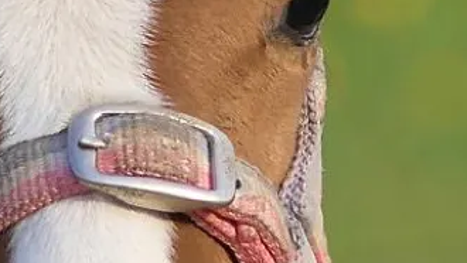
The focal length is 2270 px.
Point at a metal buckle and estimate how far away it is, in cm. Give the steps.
Location: (152, 185)
Opposite edges: (68, 140), (235, 185)
Size in pixels = sqrt((235 - 68)^2 + (185 - 140)^2) = 173 px
Real size ≈ 5.1 cm
Depth = focal length * real size / size in pixels = 2270 * 5.1 / 173 = 66.9 cm
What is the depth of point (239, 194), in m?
0.697
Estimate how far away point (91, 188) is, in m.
0.665
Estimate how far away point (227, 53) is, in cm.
71.4
